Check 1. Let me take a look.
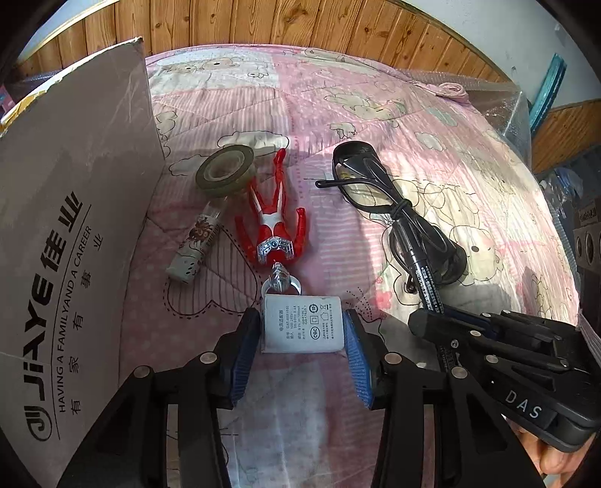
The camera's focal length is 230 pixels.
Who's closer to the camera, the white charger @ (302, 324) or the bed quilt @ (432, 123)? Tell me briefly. Going with the white charger.
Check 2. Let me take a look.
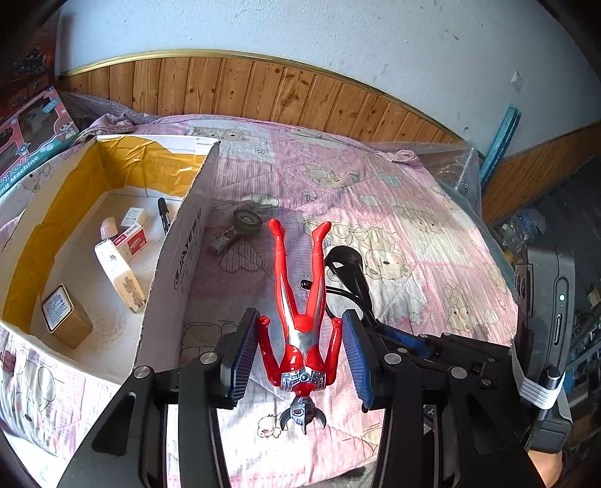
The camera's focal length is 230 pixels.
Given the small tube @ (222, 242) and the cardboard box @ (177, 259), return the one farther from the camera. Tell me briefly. The small tube is the farther one.
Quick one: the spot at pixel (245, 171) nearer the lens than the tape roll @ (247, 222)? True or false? false
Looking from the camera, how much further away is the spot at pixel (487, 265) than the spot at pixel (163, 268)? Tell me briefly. By about 15.1 inches.
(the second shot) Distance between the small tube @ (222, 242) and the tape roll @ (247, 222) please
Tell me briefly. They're about 2.2 inches apart.
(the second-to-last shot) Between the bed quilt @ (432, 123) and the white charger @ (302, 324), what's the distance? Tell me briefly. Somewhere around 16.6 inches.
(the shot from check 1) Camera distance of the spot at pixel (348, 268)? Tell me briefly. Approximately 6.1 inches.
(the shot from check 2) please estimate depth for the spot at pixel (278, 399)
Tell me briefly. Depth: 8.1 inches.
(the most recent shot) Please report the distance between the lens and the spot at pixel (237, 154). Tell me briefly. Around 19.2 inches.
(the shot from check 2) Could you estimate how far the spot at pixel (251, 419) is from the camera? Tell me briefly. The spot at pixel (251, 419) sits about 7.2 inches away.
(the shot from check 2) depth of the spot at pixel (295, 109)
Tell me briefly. The spot at pixel (295, 109) sits about 24.3 inches away.
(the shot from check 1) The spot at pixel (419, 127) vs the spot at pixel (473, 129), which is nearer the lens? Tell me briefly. The closer one is the spot at pixel (419, 127).
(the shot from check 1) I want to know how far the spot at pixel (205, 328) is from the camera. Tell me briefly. It's roughly 4.8 inches from the lens.
